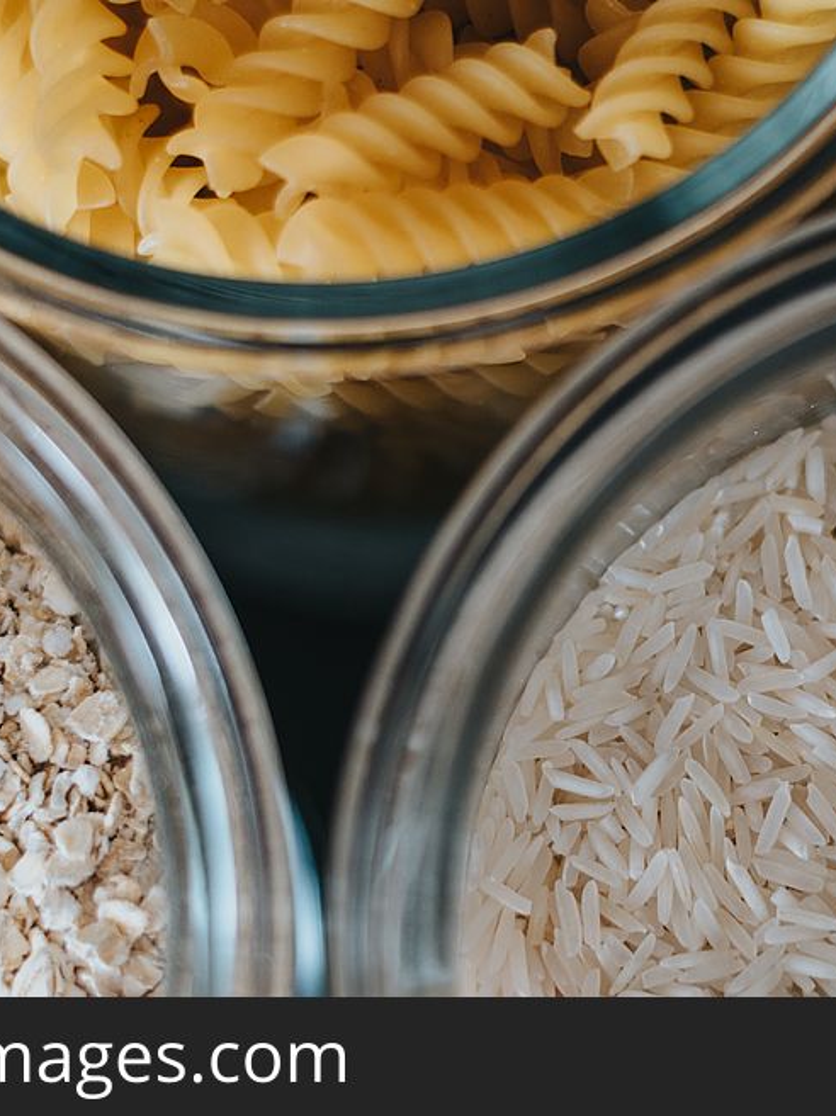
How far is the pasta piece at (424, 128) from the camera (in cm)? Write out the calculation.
Edges: (281, 196), (570, 76)
Physical span ≈ 2.9 cm
Span in pixels = √((570 − 281)² + (196 − 76)²) = 313 px
Focal length ≈ 2900 px
Depth = focal length × physical span ÷ span in pixels = 2900 × 2.9 ÷ 313 = 26.9 cm
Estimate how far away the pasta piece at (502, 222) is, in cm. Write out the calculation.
Edges: (281, 227), (660, 188)
Physical span ≈ 3.5 cm
Span in pixels = √((660 − 281)² + (227 − 188)²) = 381 px
Depth = focal length × physical span ÷ span in pixels = 2900 × 3.5 ÷ 381 = 26.6 cm
